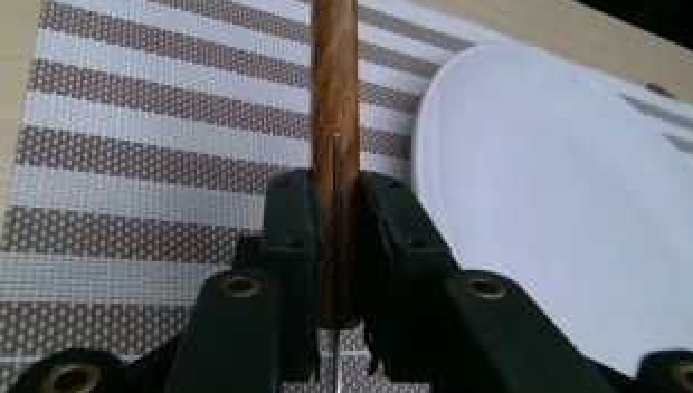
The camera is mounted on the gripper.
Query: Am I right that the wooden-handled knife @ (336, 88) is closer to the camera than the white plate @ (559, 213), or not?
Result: yes
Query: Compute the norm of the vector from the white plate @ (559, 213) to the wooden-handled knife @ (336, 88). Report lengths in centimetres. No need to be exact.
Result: about 14cm
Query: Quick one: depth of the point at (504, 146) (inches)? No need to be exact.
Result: about 8in
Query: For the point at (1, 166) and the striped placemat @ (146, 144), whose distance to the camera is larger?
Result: the striped placemat @ (146, 144)
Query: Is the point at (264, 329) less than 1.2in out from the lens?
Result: no
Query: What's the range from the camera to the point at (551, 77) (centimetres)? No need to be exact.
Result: about 24cm
